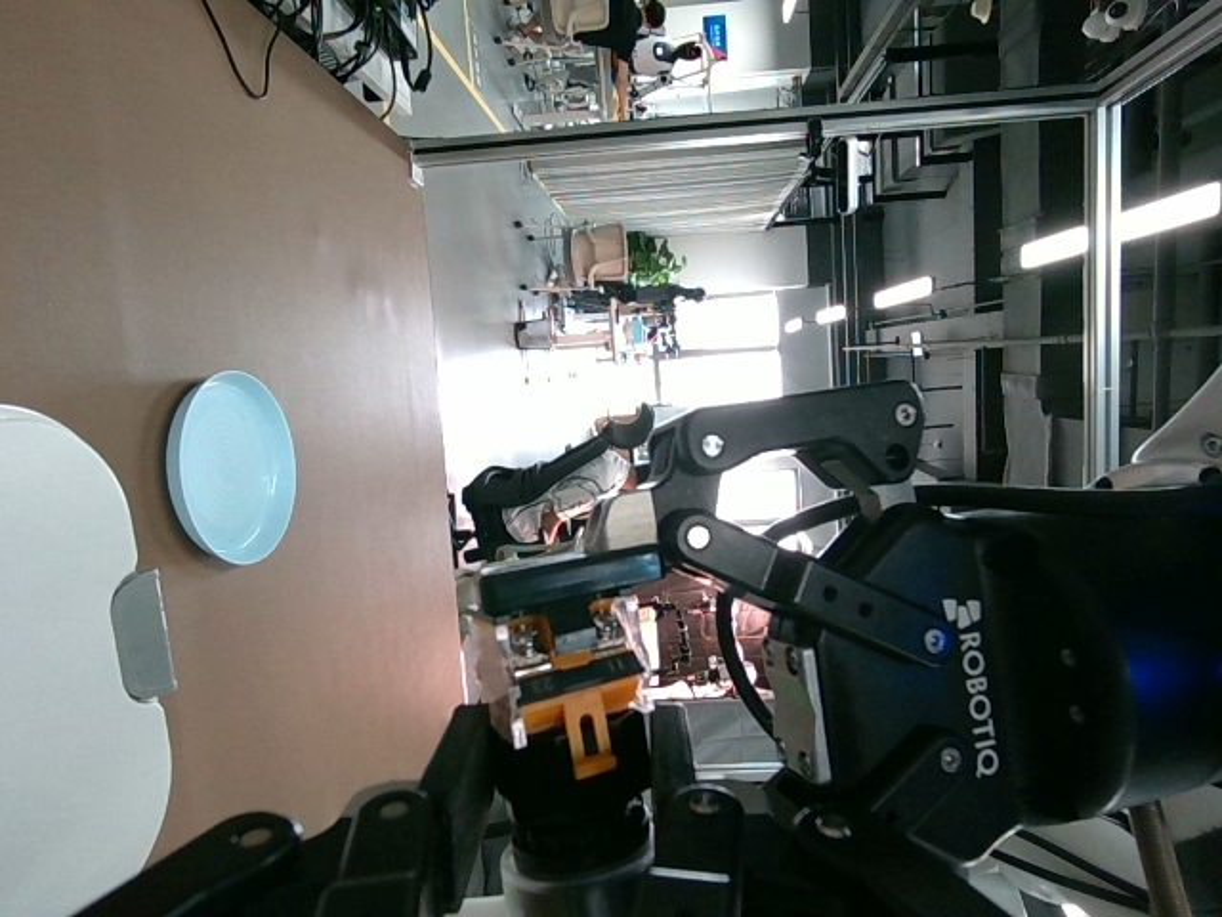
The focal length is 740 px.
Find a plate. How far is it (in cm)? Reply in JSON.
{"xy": [231, 463], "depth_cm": 71.4}
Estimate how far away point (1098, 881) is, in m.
0.26
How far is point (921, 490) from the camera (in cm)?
21.3
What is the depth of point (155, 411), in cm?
62.2
